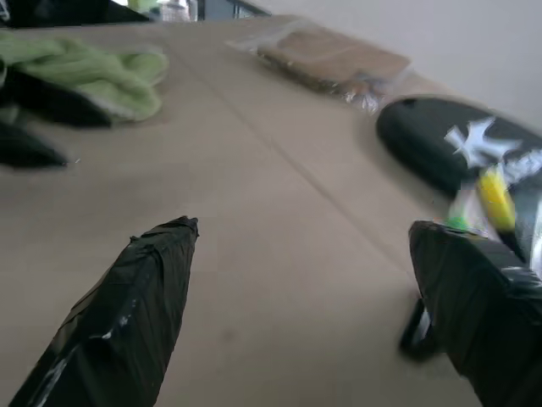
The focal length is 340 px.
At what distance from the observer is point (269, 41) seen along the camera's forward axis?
1.994ft

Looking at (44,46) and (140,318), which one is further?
(44,46)

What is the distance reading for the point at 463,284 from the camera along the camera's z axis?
0.236ft

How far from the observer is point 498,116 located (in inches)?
17.05

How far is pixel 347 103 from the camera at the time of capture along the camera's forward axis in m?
0.519

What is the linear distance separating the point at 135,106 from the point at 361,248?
28.6 centimetres

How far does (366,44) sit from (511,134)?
10.73 inches

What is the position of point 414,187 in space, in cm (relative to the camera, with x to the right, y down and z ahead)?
(16.8, -1.7, 37.8)

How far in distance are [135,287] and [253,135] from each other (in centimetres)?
36.7

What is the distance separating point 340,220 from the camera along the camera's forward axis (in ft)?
1.061

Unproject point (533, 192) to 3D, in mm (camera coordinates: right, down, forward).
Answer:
(258, -10, 319)

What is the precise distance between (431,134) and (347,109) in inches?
5.89

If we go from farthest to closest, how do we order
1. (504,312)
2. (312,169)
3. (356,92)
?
(356,92) → (312,169) → (504,312)

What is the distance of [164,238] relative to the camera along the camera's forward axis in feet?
0.270

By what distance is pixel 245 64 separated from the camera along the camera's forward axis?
22.76 inches

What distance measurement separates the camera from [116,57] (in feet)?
1.424

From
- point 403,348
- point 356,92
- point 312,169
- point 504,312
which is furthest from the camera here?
point 356,92

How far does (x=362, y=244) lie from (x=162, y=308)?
256 mm

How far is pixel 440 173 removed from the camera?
0.355 m

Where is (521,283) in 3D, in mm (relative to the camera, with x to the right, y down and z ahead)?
(48, 15, 62)

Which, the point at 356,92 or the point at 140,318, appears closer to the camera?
the point at 140,318

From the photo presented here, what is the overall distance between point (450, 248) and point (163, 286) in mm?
67

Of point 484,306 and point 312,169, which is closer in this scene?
point 484,306
